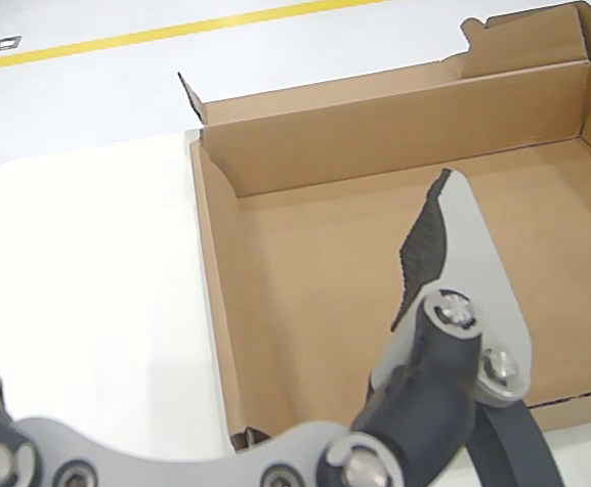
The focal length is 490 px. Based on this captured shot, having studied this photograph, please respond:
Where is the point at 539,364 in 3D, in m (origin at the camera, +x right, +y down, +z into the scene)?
(0.134, 0.066, 0.324)

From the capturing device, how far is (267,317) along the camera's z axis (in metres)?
0.34

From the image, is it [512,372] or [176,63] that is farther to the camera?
[176,63]

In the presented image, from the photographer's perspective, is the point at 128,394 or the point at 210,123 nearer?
the point at 128,394

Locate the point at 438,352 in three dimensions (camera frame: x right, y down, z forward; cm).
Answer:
(2.2, 1.7, 8.9)

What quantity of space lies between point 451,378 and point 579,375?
0.890ft

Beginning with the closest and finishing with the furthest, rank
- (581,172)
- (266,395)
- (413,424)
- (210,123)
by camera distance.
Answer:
(413,424), (266,395), (210,123), (581,172)

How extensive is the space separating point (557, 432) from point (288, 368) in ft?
0.47

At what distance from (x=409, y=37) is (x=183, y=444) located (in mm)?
1850

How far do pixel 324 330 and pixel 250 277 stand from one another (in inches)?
2.19

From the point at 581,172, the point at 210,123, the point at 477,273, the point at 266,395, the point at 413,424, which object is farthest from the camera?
the point at 581,172

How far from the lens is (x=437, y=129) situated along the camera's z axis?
1.356 ft

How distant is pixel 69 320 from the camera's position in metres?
0.34

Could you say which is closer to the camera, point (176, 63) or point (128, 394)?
point (128, 394)

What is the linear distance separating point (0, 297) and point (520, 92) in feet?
1.43

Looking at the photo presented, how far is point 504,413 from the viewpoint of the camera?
9.4 cm

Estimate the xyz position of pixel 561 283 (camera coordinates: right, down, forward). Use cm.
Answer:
(16.5, 2.3, 35.8)

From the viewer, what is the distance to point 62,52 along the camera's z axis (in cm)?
185.7

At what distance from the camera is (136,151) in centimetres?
45.9

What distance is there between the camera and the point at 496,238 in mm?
381

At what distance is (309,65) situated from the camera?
1755 mm

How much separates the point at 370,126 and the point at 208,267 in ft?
0.63

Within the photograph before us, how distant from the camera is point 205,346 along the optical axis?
1.114 ft
